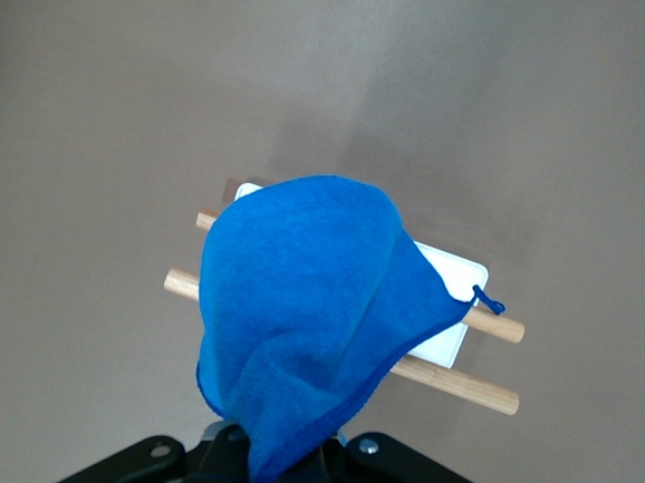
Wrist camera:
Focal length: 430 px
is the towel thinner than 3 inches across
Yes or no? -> no
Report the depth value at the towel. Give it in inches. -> 6.4 inches.
